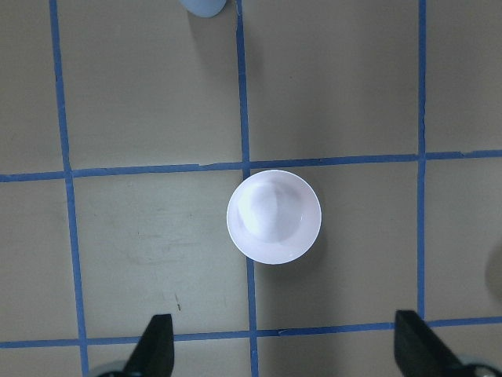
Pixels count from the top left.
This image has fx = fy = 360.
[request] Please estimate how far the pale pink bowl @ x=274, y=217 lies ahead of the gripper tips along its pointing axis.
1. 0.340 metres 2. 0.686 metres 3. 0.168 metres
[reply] 1.
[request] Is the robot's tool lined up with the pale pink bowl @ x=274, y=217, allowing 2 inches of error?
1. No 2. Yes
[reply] 2.
